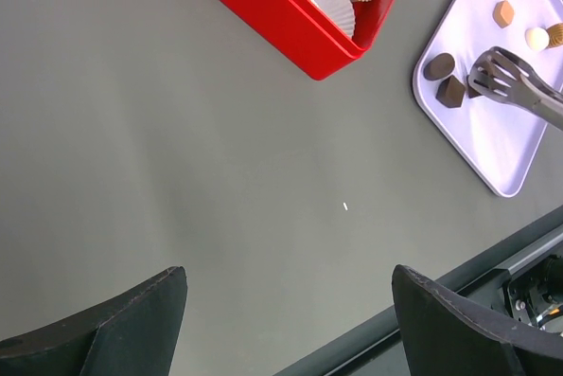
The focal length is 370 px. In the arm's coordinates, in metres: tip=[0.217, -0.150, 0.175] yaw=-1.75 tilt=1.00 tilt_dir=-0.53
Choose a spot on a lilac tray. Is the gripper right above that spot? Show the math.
Lilac tray: pixel (496, 136)
Going straight down, the gripper lands at: (193, 260)
Error right in the image ≈ 0.381 m
Error up in the image ≈ 0.150 m
Image right, in the arm's axes = (cos(yaw), sin(yaw)) = (cos(-1.75), sin(-1.75)) = (-0.178, -0.984)
Image up, in the arm's axes = (-sin(yaw), cos(yaw)) = (0.984, -0.178)
Move = error right × image right + error up × image up = 0.381 × (-0.178, -0.984) + 0.150 × (0.984, -0.178) = (0.080, -0.402) m
Target = tip + move = (0.217, -0.150) + (0.080, -0.402) = (0.297, -0.552) m
Distance to move = √(0.080² + (-0.402)²) = 0.410 m
Lined up (within 0.02 m)? 0.410 ≥ 0.02, so no
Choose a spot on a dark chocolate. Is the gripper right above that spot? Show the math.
Dark chocolate: pixel (442, 65)
Going straight down, the gripper lands at: (193, 260)
Error right in the image ≈ 0.255 m
Error up in the image ≈ 0.204 m
Image right, in the arm's axes = (cos(yaw), sin(yaw)) = (cos(-1.75), sin(-1.75)) = (-0.178, -0.984)
Image up, in the arm's axes = (-sin(yaw), cos(yaw)) = (0.984, -0.178)
Move = error right × image right + error up × image up = 0.255 × (-0.178, -0.984) + 0.204 × (0.984, -0.178) = (0.155, -0.287) m
Target = tip + move = (0.217, -0.150) + (0.155, -0.287) = (0.372, -0.437) m
Distance to move = √(0.155² + (-0.287)²) = 0.326 m
Lined up (within 0.02 m)? 0.326 ≥ 0.02, so no
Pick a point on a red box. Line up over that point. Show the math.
Red box: pixel (294, 26)
Going straight down, the gripper lands at: (193, 260)
Error right in the image ≈ 0.065 m
Error up in the image ≈ 0.185 m
Image right, in the arm's axes = (cos(yaw), sin(yaw)) = (cos(-1.75), sin(-1.75)) = (-0.178, -0.984)
Image up, in the arm's axes = (-sin(yaw), cos(yaw)) = (0.984, -0.178)
Move = error right × image right + error up × image up = 0.065 × (-0.178, -0.984) + 0.185 × (0.984, -0.178) = (0.170, -0.097) m
Target = tip + move = (0.217, -0.150) + (0.170, -0.097) = (0.387, -0.247) m
Distance to move = √(0.170² + (-0.097)²) = 0.196 m
Lined up before moving (within 0.02 m)? 0.196 ≥ 0.02, so no
